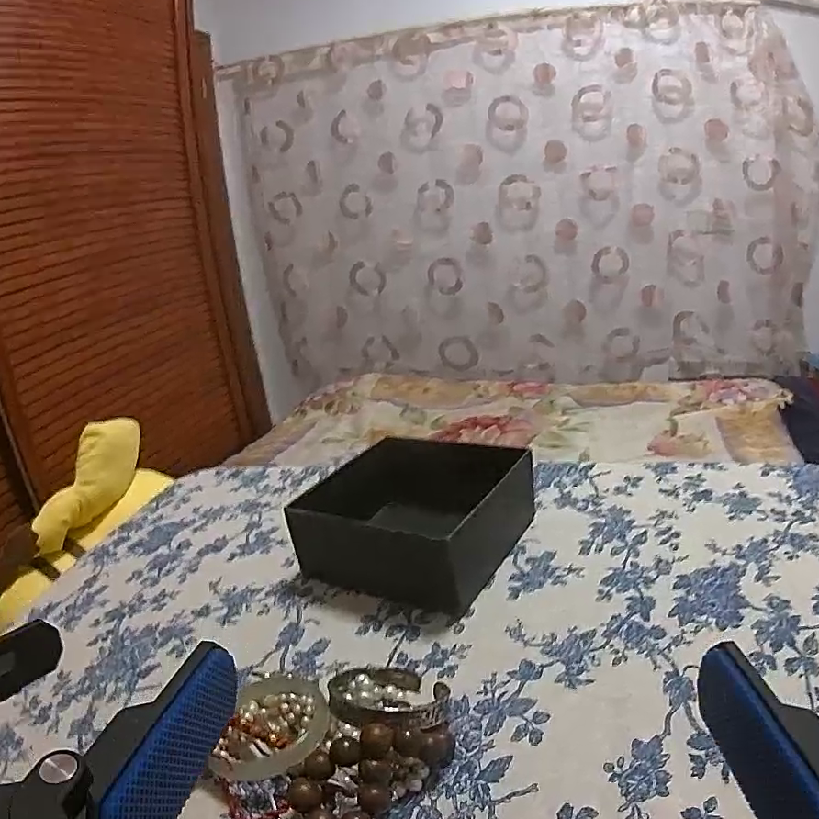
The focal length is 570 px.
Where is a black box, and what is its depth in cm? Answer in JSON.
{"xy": [431, 496], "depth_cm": 45.2}
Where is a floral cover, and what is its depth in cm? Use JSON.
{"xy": [712, 417], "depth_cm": 124.0}
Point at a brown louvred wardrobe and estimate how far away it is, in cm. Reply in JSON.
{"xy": [13, 313], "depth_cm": 70.7}
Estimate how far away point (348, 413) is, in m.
1.435
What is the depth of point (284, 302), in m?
2.282
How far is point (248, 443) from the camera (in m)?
1.491
